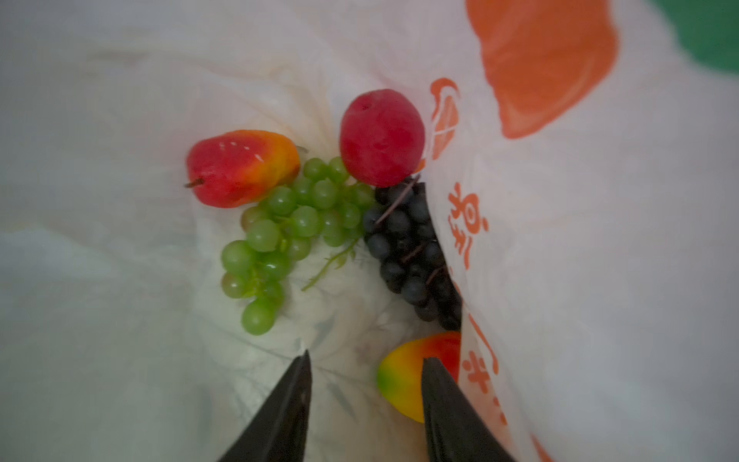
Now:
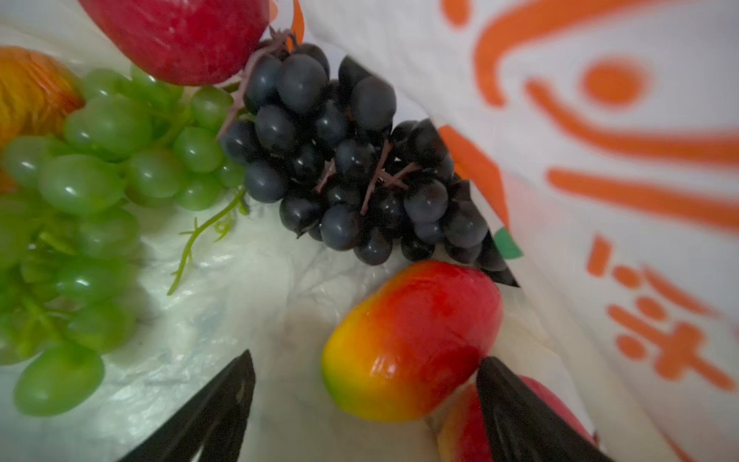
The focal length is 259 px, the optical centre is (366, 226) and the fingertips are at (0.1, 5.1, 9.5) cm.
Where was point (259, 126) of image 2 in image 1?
[391, 219]
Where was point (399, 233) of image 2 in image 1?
[443, 307]
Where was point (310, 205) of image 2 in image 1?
[400, 269]
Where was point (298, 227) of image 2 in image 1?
[389, 280]
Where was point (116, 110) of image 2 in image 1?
[329, 188]
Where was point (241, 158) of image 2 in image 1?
[370, 228]
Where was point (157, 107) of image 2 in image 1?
[338, 187]
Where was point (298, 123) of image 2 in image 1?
[411, 224]
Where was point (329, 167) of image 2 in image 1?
[414, 251]
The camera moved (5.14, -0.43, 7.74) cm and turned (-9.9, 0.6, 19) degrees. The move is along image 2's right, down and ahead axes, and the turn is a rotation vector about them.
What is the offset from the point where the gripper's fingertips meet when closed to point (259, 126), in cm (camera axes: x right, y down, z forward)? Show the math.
In image 1: (391, 219)
Lens distortion: small
Without the rotation = (391, 219) rotated by (9.9, -0.6, -19) degrees = (378, 167)
Parallax in x = 378 - 259 = 119 px
Pixels from centre = 378 - 366 = 12 px
Depth = (focal length * move right - pixels from centre * move ahead) / parallax = (259 * 5.14 - 12 * 7.74) / 119 = (1331.26 - 92.88) / 119 = 1238.38 / 119 = 10.4 cm
Right of the camera: about -4.3 cm
Down from the camera: about -3.7 cm
Offset = (right, down, depth) - fingertips = (-4.3, -3.7, 10.4) - (0.1, 5.1, 9.5) = (-4.4, -8.8, 0.9) cm
Between the fingers? no
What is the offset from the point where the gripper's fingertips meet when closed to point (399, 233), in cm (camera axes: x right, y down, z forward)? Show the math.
In image 1: (443, 307)
Lens distortion: small
Without the rotation = (443, 307) rotated by (9.9, -0.6, -19) degrees = (452, 233)
Parallax in x = 452 - 399 = 53 px
Pixels from centre = 452 - 366 = 86 px
Depth = (focal length * move right - pixels from centre * move ahead) / parallax = (259 * 5.14 - 86 * 7.74) / 53 = (1331.26 - 665.64) / 53 = 665.62 / 53 = 12.6 cm
Right of the camera = (x - centre x) * depth / focal length = (399 - 366) * 12.6 / 259 = 1.6 cm
Down from the camera = (y - centre y) * depth / focal length = (233 - 226) * 12.6 / 259 = 0.3 cm
Offset = (right, down, depth) - fingertips = (1.6, 0.3, 12.6) - (0.1, 5.1, 9.5) = (1.5, -4.8, 3.1) cm
Between the fingers? no
